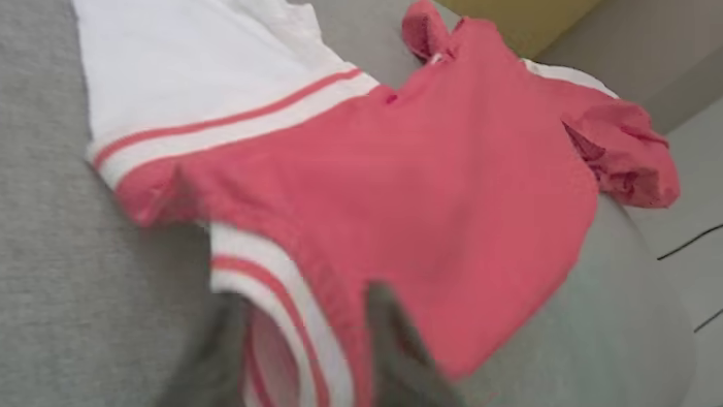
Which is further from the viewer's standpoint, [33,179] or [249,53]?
[249,53]

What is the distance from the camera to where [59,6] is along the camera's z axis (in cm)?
17.3

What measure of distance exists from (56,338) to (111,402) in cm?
2.2

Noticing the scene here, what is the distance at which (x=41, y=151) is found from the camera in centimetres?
13.8

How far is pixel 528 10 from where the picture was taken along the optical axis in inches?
36.18

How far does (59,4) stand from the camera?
17.4cm

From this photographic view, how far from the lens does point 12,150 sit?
0.132 m

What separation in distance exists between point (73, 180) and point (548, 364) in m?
0.259

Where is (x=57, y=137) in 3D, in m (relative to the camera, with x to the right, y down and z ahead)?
(-0.091, -0.020, 0.144)

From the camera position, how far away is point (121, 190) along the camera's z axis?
0.138 metres

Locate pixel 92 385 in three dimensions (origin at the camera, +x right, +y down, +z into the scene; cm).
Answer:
(-6.8, 4.6, 11.6)

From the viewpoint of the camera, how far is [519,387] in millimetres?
256

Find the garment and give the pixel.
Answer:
[427,195]

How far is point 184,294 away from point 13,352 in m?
0.050

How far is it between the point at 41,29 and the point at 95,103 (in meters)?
0.033

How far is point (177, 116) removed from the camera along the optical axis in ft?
0.538
